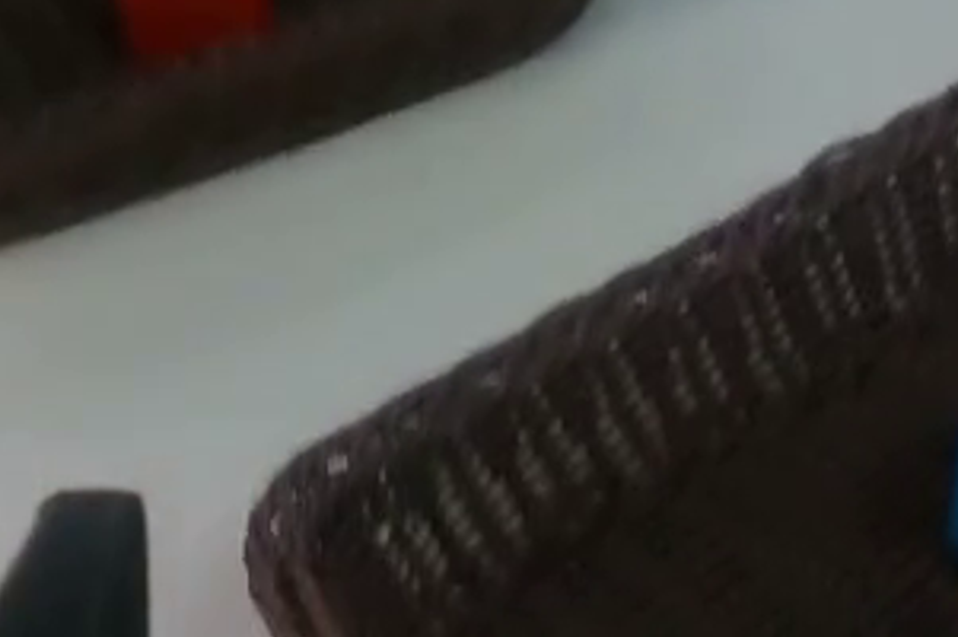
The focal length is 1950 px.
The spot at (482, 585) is 0.7 in above the table.
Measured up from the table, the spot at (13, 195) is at 1.2 in.
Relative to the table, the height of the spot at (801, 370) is 0.9 in.
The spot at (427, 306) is 0.0 in above the table.
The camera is 17.7 in above the table.
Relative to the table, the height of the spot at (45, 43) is 0.6 in.
